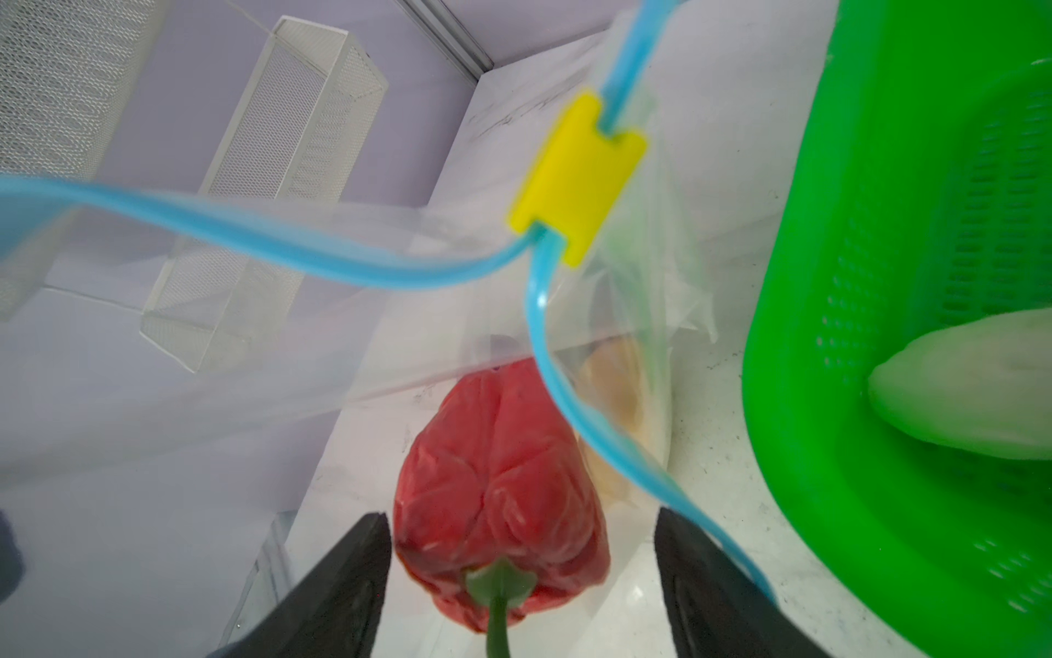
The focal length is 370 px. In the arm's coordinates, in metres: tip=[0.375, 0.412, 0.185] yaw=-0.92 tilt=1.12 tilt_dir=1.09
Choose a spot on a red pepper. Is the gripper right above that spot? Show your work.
Red pepper: at (499, 483)
Spot straight below the gripper: (515, 528)
Error right in the picture ≈ -0.002 m
Error up in the picture ≈ 0.010 m
Picture right, in the arm's axes = (cos(yaw), sin(yaw)) = (cos(-0.92), sin(-0.92)) = (0.606, -0.796)
Picture up, in the arm's axes = (-sin(yaw), cos(yaw)) = (0.796, 0.606)
Move = error right · picture right + error up · picture up = -0.002 · (0.606, -0.796) + 0.010 · (0.796, 0.606) = (0.007, 0.008) m
Target = tip + move = (0.375, 0.412) + (0.007, 0.008) = (0.382, 0.420) m
Length of the move = √(0.007² + 0.008²) = 0.011 m
Lined up (within 0.02 m)? 0.011 < 0.02, so yes
